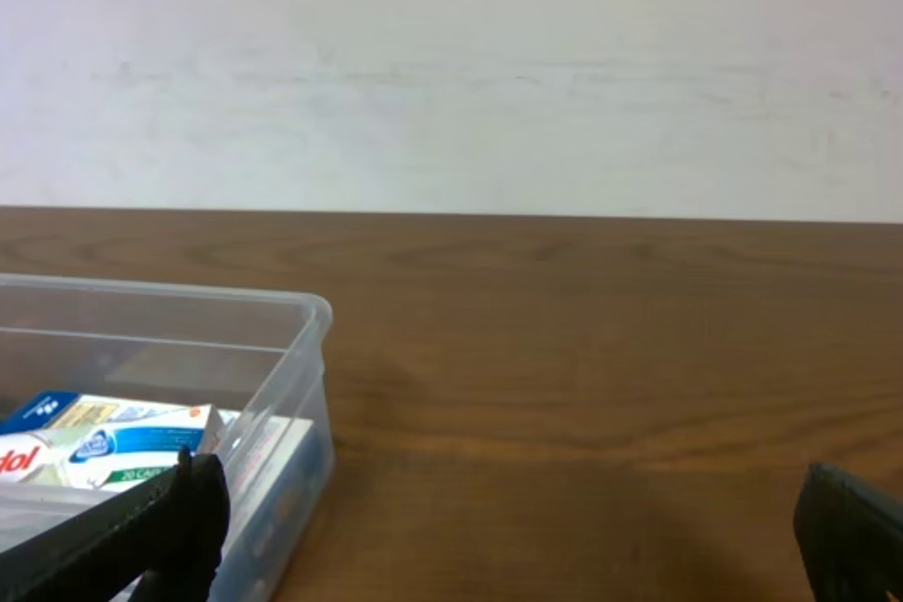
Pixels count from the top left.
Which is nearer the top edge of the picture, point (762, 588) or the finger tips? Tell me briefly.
The finger tips are nearer the top of the picture than point (762, 588).
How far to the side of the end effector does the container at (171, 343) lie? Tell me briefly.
18.5 cm left or so.
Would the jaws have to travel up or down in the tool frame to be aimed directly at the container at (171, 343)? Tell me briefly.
It's down.
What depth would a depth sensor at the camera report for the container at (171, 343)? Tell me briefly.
Roughly 31.0 cm.
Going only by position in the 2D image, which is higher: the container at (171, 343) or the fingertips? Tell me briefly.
In the 2D image, the container at (171, 343) appears higher than the fingertips.
